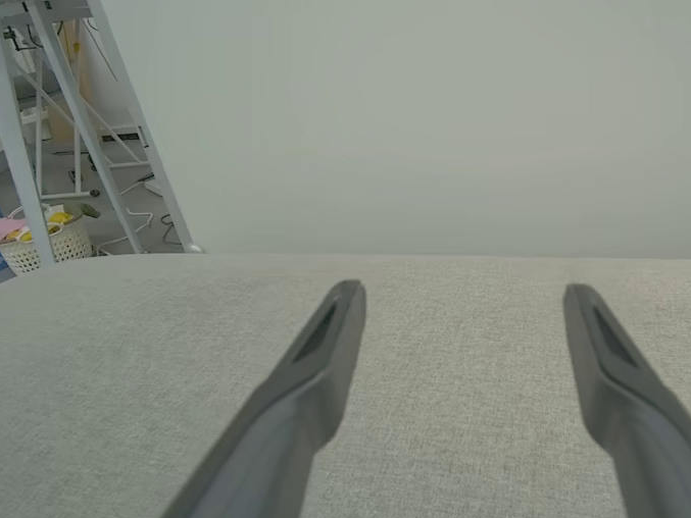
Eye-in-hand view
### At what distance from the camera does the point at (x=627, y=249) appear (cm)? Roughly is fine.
59

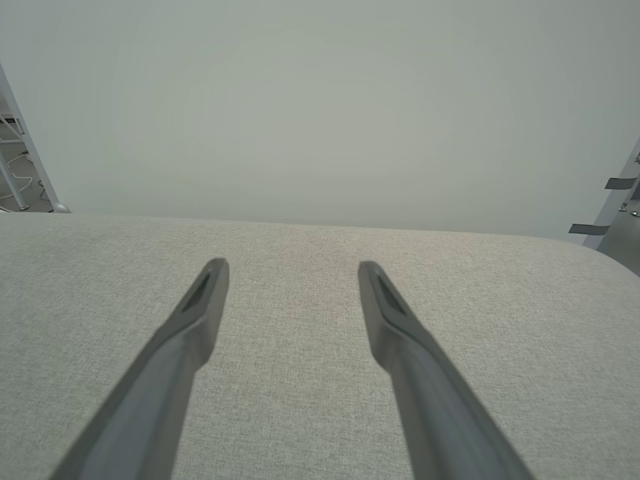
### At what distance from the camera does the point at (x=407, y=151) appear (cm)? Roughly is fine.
59

